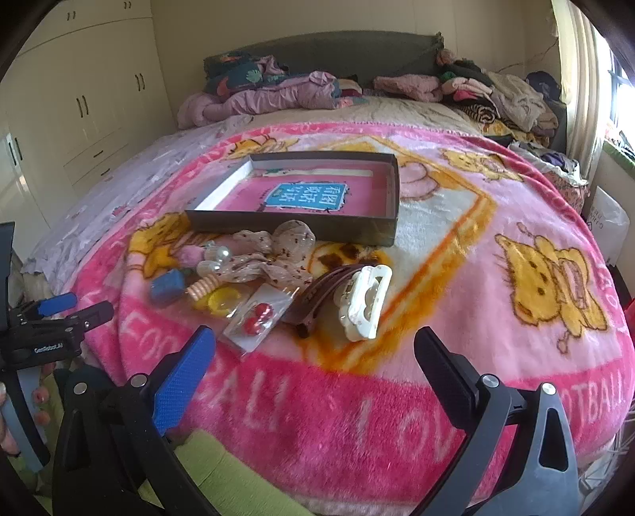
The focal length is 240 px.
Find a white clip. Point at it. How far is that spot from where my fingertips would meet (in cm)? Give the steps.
Where the fingertips would meet: at (317, 328), depth ≈ 12.9 cm
White clip: at (360, 300), depth ≈ 20.4 cm
Forward = object depth - fingertip depth = 20.4 - 12.9 = 7.5 cm
Right of the fingertips ≈ 3.8 cm
Down from the fingertips ≈ -0.3 cm
Distance = √(forward² + right² + down²) = √(7.5² + 3.8² + (-0.3)²) = 8.4 cm
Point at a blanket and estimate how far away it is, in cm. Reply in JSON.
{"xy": [492, 260], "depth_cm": 23.8}
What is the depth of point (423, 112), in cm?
96.5
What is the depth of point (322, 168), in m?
0.46
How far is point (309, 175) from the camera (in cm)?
44.4
